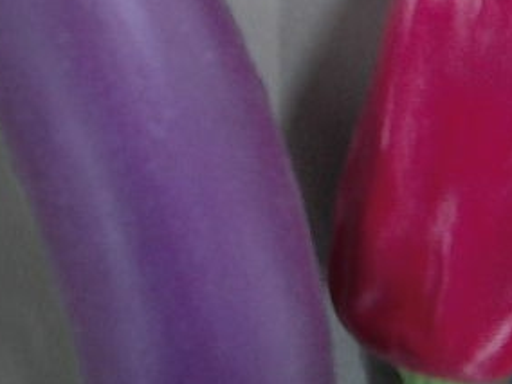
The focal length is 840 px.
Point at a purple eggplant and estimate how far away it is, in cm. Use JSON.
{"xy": [125, 89], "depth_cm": 10.0}
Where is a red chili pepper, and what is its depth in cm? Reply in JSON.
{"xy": [449, 256], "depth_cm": 14.0}
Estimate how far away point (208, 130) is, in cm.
10.2
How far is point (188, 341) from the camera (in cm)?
10.1
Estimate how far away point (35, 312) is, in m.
0.173
